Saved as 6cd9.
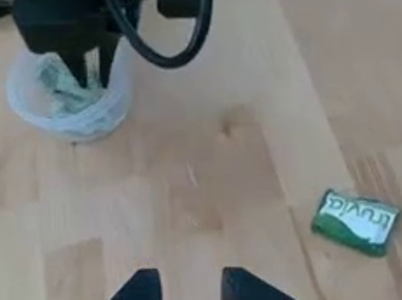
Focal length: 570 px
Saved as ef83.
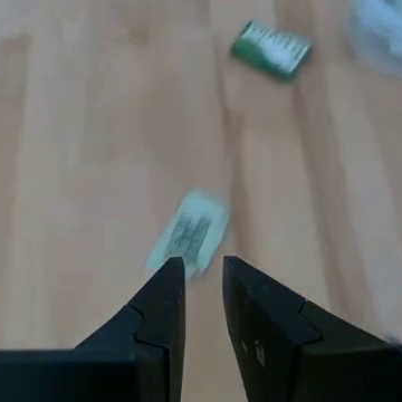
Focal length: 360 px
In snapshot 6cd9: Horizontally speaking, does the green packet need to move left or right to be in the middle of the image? left
